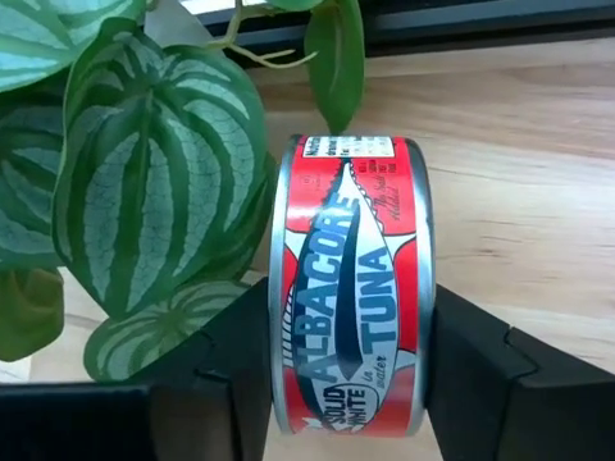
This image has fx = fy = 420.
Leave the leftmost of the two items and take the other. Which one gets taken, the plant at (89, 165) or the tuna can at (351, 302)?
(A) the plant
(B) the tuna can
B
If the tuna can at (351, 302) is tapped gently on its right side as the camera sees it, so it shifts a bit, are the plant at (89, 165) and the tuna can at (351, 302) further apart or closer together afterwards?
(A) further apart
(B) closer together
B
